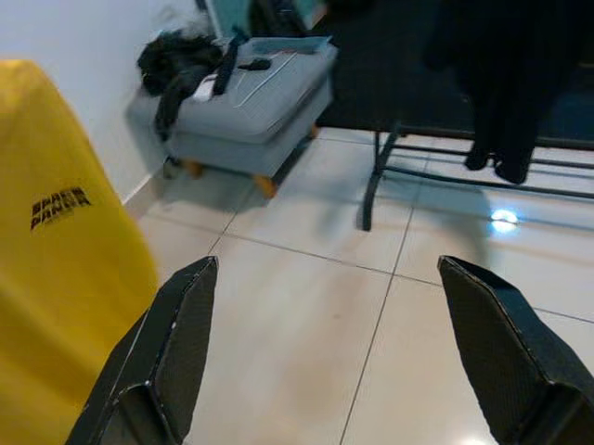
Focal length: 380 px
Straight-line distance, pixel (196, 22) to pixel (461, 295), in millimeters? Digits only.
1196

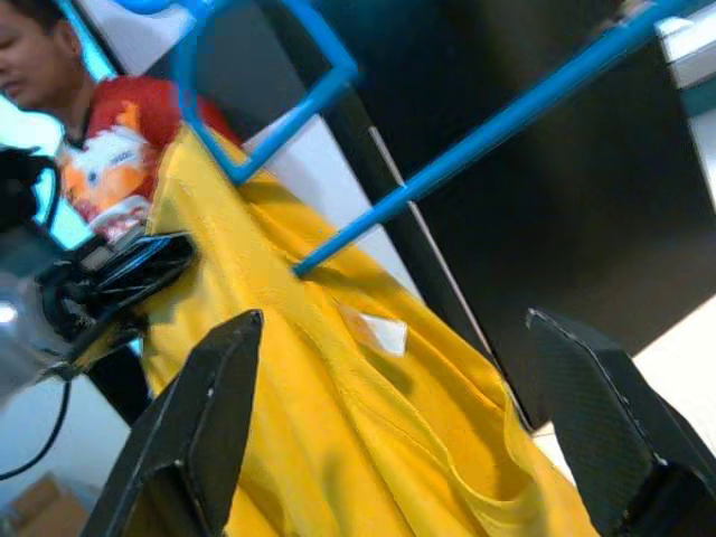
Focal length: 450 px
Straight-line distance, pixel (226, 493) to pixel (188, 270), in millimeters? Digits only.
153

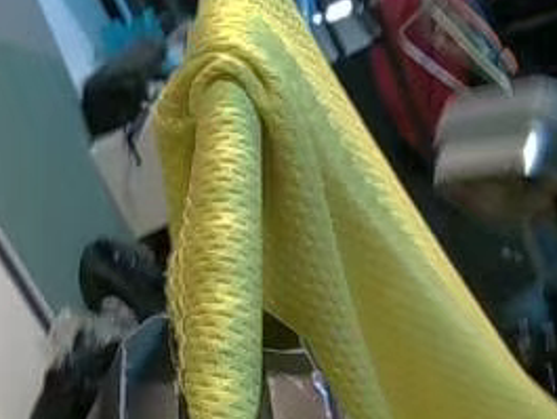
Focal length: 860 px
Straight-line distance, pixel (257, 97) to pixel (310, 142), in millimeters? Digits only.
11

